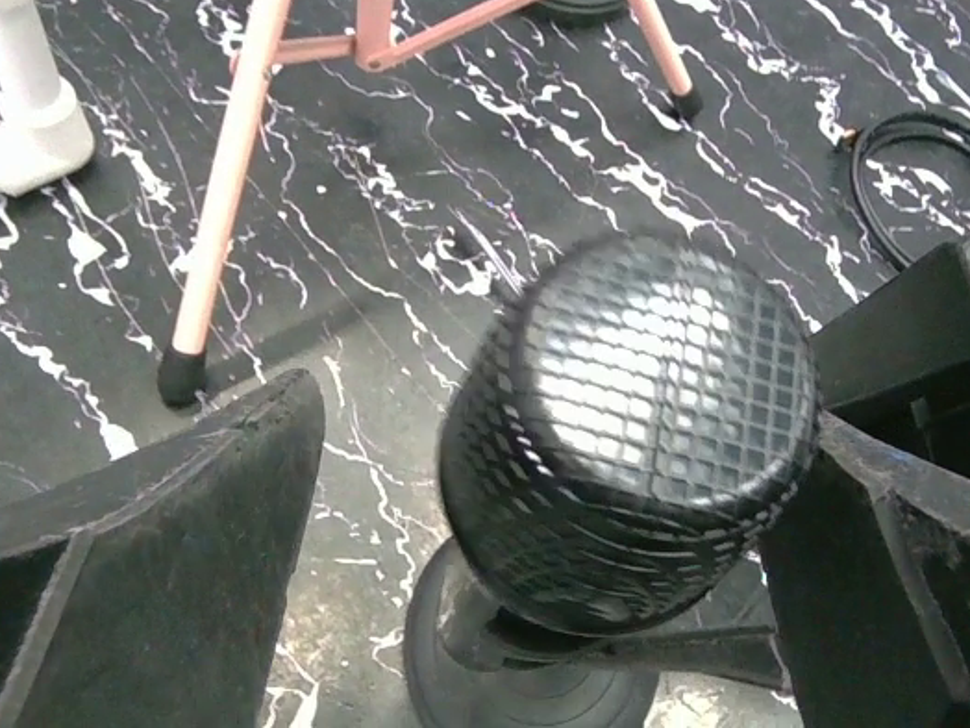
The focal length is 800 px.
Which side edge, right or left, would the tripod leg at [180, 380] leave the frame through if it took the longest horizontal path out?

Right

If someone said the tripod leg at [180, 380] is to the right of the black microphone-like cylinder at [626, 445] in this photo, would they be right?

No

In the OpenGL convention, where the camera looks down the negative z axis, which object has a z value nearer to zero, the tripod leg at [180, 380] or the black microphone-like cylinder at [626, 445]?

The black microphone-like cylinder

